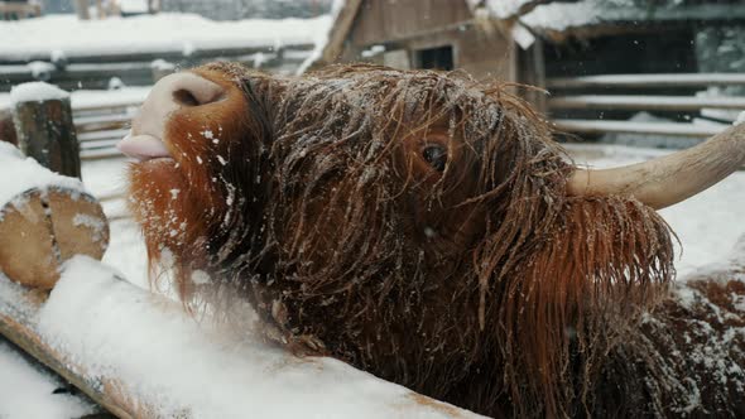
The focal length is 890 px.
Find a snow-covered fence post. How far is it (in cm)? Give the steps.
Position in the image: (46, 126)
Edge pixels: (25, 83), (70, 176)
Span in the image = sqrt((70 - 25)^2 + (176 - 83)^2) = 103 px
Actual span ≈ 27.0 cm
Distance from the camera = focal length * actual span / span in the image = 890 * 27.0 / 103 = 233.3 cm
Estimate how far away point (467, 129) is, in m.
1.461
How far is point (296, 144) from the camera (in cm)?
139.5
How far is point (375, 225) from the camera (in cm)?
141.8
